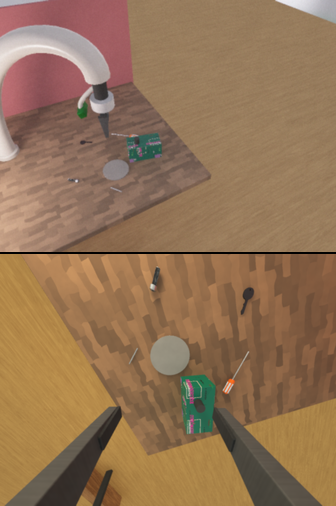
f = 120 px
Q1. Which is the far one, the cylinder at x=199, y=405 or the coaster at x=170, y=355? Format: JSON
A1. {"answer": "coaster"}

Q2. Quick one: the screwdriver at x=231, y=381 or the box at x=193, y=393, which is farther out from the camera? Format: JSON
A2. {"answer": "screwdriver"}

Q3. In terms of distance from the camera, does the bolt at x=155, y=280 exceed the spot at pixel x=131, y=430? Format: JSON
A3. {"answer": false}

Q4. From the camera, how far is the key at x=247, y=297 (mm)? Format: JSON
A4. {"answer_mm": 279}

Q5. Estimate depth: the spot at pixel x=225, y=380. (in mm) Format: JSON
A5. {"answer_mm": 359}

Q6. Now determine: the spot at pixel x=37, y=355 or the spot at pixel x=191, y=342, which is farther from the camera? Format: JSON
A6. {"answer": "spot at pixel x=37, y=355"}

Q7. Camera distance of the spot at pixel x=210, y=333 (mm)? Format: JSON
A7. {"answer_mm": 308}

